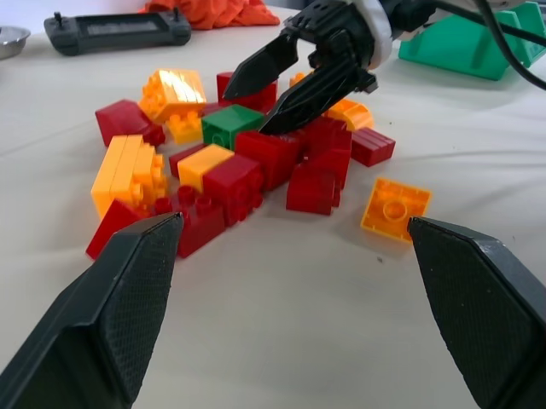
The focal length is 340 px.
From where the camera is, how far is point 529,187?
0.252 m

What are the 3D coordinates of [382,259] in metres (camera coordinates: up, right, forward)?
(-0.031, 0.063, 0.192)

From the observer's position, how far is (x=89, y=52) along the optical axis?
0.517 metres

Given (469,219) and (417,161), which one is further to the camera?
(417,161)

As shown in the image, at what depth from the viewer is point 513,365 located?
0.200 feet

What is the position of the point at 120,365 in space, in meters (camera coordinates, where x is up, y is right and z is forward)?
(-0.030, -0.028, 0.062)

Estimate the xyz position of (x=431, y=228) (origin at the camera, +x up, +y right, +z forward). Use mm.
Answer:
(-6, 43, 91)

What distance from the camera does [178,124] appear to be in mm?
286

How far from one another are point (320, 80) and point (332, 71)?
10mm

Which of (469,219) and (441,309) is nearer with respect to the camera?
(441,309)

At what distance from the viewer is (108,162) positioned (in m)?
0.208

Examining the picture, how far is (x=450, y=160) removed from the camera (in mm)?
280

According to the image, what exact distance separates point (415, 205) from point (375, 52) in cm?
11.5

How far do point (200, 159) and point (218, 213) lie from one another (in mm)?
40

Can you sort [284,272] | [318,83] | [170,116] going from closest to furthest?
[284,272] < [318,83] < [170,116]

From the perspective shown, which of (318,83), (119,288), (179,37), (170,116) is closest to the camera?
(119,288)

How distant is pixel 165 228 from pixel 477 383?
80 mm

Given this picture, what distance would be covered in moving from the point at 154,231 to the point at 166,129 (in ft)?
0.790

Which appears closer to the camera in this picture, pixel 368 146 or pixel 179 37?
pixel 368 146

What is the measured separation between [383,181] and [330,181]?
3.4 centimetres

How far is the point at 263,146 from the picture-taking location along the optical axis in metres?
0.221

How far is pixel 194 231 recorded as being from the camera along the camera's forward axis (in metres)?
0.184

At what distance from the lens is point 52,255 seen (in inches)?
7.32
